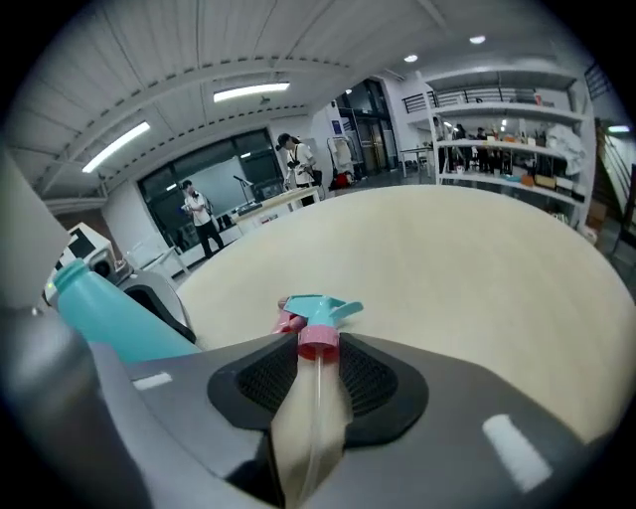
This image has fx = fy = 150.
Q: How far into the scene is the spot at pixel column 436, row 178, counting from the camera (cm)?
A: 153
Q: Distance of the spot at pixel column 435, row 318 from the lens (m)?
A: 0.12
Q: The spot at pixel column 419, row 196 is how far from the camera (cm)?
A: 41
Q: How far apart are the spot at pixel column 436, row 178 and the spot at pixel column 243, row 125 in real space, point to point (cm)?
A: 418
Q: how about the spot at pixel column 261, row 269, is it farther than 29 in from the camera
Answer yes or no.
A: no
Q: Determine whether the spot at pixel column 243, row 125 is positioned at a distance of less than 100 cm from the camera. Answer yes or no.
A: no
